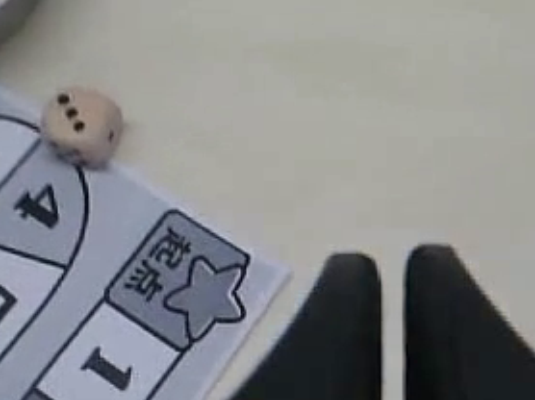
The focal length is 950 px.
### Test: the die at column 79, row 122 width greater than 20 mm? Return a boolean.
true

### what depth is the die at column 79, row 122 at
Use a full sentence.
The die at column 79, row 122 appears at a camera distance of 44.8 cm.

